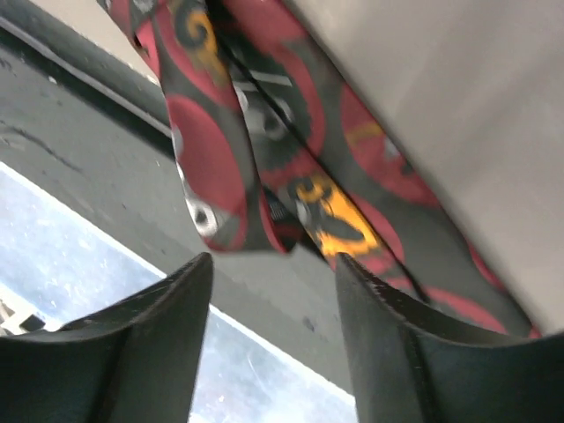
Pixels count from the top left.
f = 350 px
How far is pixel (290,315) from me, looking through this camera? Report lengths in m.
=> Approximately 0.243 m.
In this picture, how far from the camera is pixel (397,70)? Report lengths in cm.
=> It's about 12.3 cm away.
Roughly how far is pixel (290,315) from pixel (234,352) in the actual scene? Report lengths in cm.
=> Around 10.3 cm, point to point.
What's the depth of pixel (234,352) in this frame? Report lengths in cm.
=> Somewhere near 31.6 cm.
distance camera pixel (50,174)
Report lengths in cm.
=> Approximately 26.1 cm.
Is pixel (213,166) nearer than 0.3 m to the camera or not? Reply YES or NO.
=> YES
